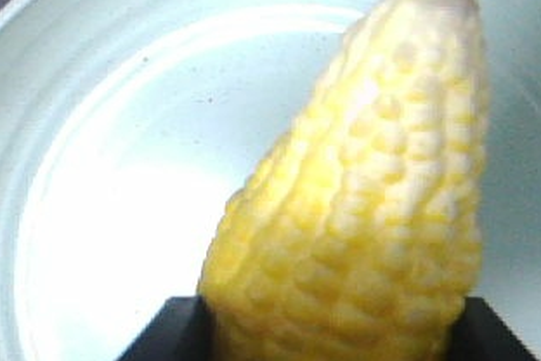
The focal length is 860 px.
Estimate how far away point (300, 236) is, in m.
0.111
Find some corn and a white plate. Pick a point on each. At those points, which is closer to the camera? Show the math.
Corn: at (342, 268), depth ≈ 10.8 cm
White plate: at (84, 143), depth ≈ 22.1 cm
Depths: 10.8 < 22.1
Closer to the camera: corn
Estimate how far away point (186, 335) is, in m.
0.101
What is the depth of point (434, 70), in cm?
11.1
